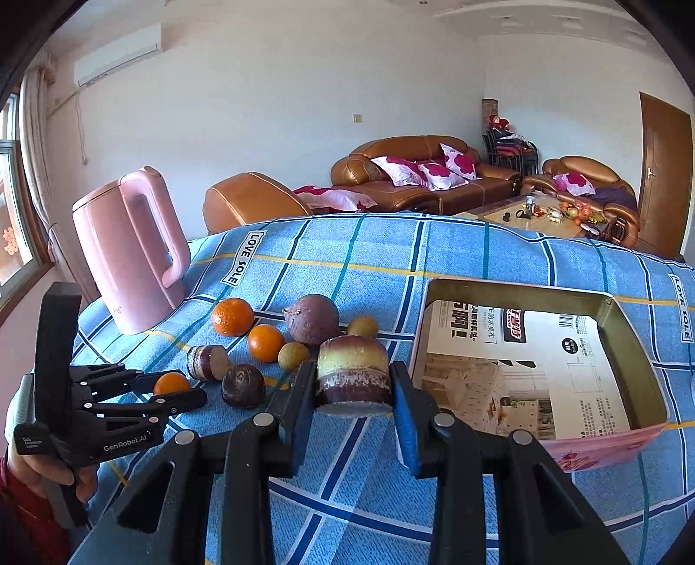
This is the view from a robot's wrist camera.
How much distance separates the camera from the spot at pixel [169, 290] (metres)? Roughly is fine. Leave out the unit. 0.3
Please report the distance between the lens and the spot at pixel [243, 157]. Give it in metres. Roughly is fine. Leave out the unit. 1.9
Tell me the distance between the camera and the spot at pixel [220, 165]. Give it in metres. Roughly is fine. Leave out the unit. 1.8
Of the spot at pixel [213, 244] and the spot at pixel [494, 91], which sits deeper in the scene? spot at pixel [494, 91]
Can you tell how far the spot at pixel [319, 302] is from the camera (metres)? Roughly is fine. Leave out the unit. 0.2
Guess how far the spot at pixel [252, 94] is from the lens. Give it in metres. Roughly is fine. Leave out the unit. 1.6
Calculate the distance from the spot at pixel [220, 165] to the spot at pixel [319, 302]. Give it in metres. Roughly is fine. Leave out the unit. 2.2
